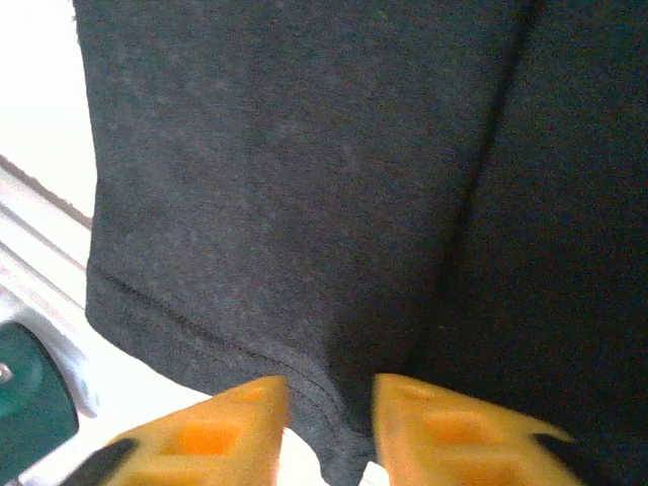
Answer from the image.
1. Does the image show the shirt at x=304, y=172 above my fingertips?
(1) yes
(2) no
1
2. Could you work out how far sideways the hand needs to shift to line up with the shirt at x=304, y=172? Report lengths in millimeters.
6 millimetres to the left
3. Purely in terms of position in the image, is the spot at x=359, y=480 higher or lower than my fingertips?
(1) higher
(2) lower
2
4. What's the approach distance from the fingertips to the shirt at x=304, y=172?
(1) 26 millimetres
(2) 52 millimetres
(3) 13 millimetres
3
